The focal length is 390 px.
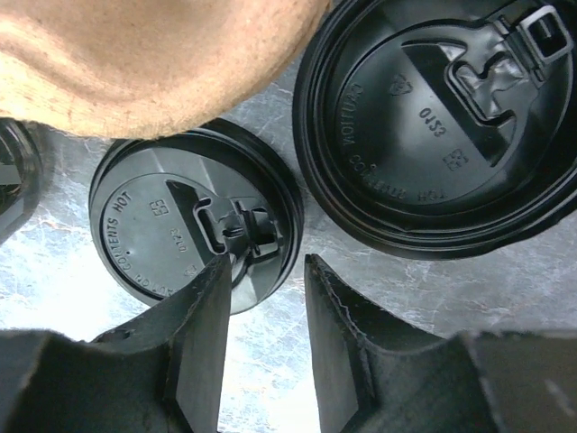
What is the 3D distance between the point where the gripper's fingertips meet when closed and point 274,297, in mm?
39

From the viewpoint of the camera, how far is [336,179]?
5.26 inches

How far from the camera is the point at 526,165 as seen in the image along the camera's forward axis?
0.128 meters

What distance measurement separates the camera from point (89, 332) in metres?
0.200

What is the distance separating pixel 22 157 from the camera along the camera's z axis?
142 mm

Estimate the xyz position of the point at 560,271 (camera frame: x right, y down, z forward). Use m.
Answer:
(0.113, 0.023, 0.166)

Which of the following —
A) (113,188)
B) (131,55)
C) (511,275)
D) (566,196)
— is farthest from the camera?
(511,275)

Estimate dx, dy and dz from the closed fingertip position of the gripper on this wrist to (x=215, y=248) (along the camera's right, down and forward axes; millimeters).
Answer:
(-21, -4, 8)

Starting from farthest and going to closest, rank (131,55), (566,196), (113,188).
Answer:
(113,188) → (566,196) → (131,55)

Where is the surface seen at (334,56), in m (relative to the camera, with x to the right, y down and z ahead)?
(0.014, -0.049, 0.119)

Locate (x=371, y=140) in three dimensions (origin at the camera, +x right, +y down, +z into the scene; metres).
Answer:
(0.028, -0.025, 0.131)

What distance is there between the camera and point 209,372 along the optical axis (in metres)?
0.091

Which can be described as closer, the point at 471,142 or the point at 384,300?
the point at 471,142

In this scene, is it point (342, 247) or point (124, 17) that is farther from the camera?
point (342, 247)

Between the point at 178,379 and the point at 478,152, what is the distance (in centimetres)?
11.4

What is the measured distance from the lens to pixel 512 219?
0.129 meters

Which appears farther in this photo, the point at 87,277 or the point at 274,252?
the point at 87,277

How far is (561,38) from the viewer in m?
0.111

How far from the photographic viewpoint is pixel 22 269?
0.604ft

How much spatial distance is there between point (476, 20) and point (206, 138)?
9.3 cm

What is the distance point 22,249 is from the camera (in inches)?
7.02

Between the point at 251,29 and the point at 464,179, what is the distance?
9.8 centimetres

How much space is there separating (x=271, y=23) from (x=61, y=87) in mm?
39

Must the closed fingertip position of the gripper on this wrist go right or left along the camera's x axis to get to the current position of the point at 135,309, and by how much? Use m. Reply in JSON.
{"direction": "left", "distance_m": 0.068}

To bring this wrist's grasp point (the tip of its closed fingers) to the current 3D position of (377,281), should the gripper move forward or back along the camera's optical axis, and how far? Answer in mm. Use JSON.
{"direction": "forward", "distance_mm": 25}

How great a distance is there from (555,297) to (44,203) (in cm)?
22.7

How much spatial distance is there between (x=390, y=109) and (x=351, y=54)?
0.021 meters
